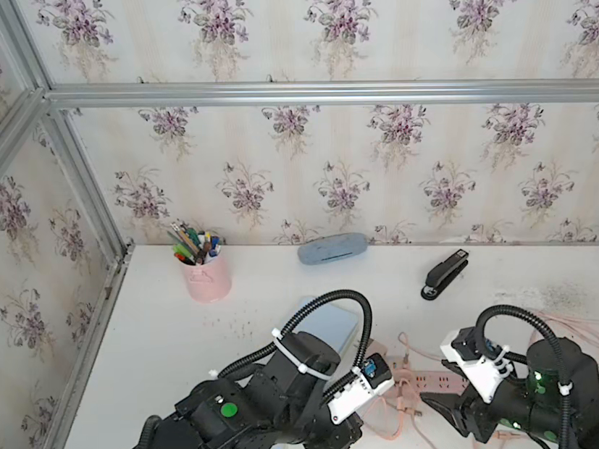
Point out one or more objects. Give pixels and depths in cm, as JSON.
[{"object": "coloured pens bunch", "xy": [195, 248], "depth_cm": 107.5}, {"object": "black stapler", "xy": [440, 277], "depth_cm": 110.4}, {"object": "blue glasses case", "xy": [332, 247], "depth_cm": 118.1}, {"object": "pink pen holder cup", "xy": [211, 282], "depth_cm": 105.5}]
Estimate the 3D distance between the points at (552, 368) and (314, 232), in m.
0.78
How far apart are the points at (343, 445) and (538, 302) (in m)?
0.66
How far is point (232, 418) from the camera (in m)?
0.49
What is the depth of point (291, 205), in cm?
118.3
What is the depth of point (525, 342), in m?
1.06
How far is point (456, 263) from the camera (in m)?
1.15
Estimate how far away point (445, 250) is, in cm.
121.2
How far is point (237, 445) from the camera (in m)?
0.49
